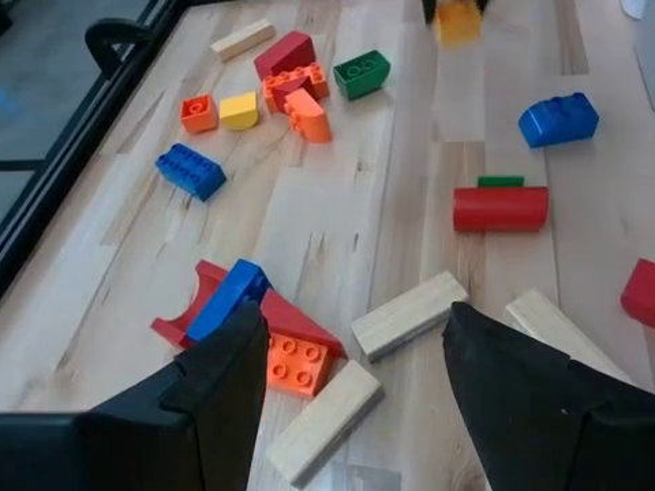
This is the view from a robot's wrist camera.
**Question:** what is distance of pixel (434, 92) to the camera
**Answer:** 422mm

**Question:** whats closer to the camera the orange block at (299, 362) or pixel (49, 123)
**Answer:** the orange block at (299, 362)

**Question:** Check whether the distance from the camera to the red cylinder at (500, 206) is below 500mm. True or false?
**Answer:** true

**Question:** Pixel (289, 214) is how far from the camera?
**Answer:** 372mm

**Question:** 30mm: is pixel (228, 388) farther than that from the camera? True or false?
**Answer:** true

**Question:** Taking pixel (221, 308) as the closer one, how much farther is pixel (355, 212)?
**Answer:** 64mm

